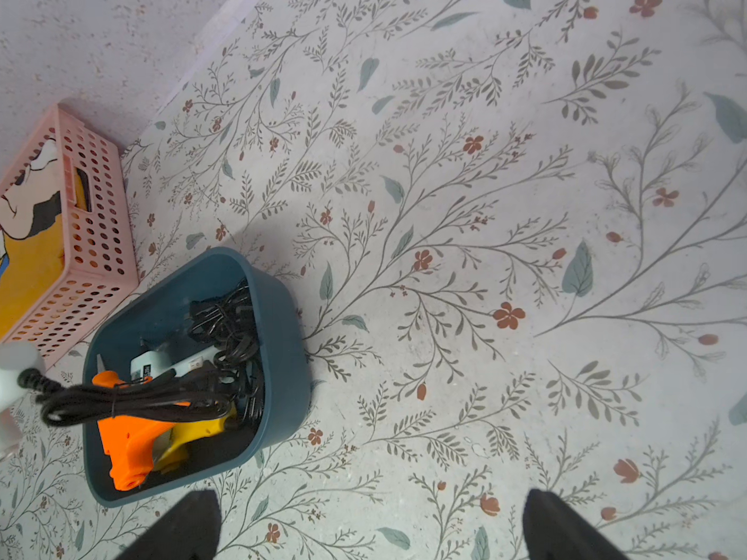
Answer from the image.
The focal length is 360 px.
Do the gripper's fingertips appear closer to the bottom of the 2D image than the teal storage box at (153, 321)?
Yes.
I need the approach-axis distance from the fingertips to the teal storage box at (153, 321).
0.262 metres more.
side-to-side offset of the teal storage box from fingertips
0.228 metres to the left to line up with the teal storage box.
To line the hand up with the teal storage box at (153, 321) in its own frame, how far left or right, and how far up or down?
The in-plane displacement from the gripper axis to the teal storage box at (153, 321) amounts to 0.228 metres to the left and 0.086 metres down.
